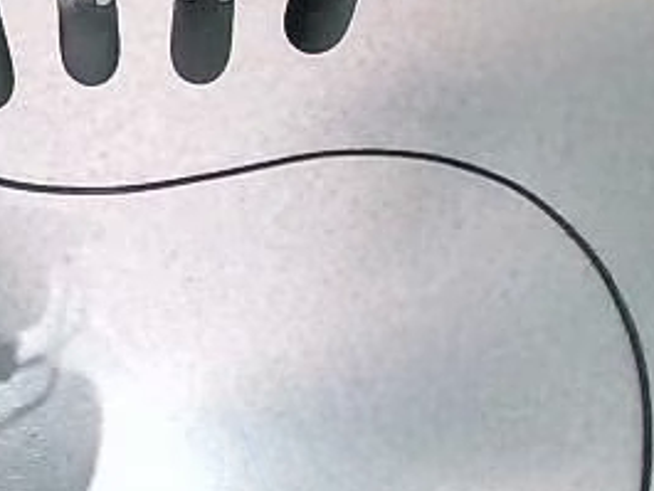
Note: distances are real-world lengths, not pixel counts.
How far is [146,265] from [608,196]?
32.3 centimetres

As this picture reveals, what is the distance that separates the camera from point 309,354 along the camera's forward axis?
52.5cm

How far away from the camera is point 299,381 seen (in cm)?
52.0

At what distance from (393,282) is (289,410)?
111mm

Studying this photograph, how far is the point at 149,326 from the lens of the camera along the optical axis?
19.50 inches

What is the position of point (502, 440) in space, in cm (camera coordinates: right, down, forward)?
(10.9, 12.7, 55.9)

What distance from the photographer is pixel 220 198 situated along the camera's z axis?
1.707 ft

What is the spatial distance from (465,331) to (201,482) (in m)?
0.20

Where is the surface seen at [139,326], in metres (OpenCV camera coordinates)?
(-0.119, 0.053, 0.493)

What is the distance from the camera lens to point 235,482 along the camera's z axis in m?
0.50

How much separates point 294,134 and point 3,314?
0.751ft

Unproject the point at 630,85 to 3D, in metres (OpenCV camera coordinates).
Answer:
(0.205, -0.114, 0.626)

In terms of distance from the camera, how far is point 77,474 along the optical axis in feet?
1.53

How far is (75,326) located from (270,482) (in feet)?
0.52

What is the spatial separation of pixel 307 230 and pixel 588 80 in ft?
0.76

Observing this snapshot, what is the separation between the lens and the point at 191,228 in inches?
20.16

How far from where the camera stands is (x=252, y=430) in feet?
1.66

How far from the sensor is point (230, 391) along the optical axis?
0.51 metres
